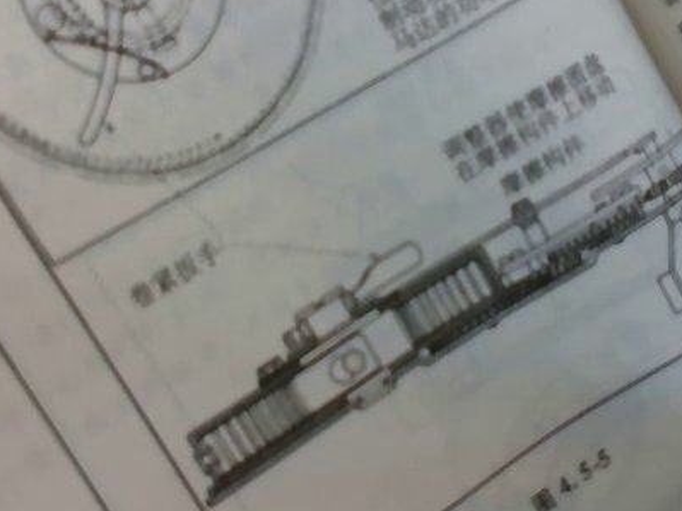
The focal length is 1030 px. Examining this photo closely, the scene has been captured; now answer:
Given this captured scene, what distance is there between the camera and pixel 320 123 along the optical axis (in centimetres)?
9.9

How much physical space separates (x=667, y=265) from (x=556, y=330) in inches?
0.59

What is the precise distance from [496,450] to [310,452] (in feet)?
0.06

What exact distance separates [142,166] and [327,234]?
0.02m

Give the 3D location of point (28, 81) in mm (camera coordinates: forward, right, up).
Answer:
(93, -28, 15)

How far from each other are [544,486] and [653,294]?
2.4cm

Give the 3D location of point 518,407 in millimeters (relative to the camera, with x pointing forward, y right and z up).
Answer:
(104, 18, -15)

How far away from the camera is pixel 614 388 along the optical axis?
10.8 centimetres

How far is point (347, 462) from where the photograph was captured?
0.10 metres

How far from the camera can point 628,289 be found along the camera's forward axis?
10.9cm

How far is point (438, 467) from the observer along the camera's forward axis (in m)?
0.10

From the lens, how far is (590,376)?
0.11m

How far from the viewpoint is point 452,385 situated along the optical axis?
4.02 inches

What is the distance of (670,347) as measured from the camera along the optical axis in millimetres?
110

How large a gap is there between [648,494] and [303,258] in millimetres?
45

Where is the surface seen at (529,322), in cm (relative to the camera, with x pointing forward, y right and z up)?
(10.5, 1.9, -0.7)

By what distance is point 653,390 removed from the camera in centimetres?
11.0
